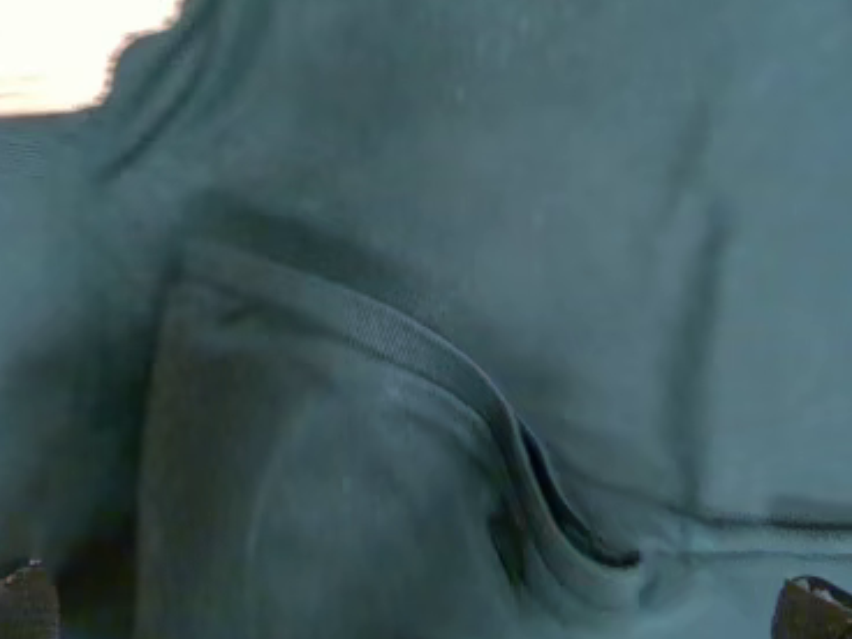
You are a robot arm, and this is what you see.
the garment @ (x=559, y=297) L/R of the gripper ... Right
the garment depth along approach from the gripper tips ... 134 mm
